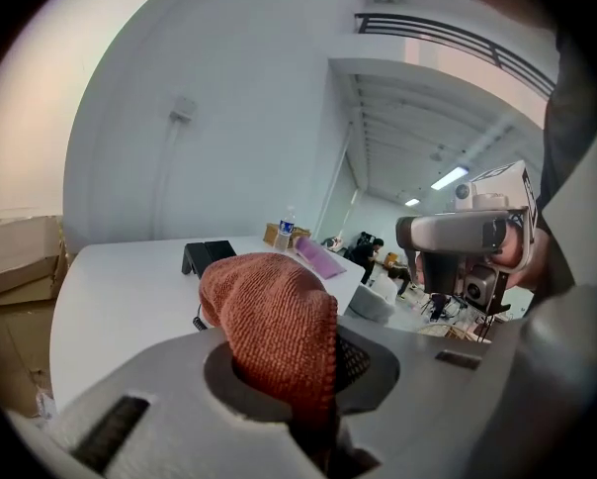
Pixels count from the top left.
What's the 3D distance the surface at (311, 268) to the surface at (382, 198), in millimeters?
About 5027 millimeters.

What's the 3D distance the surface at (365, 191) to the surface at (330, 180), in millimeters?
About 3392 millimeters.

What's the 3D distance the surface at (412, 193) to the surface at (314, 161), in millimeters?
About 4068 millimeters.

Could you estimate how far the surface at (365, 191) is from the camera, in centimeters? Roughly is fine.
About 472 centimeters.

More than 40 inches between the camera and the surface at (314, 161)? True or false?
True.

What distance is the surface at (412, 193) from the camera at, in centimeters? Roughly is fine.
About 375 centimeters.

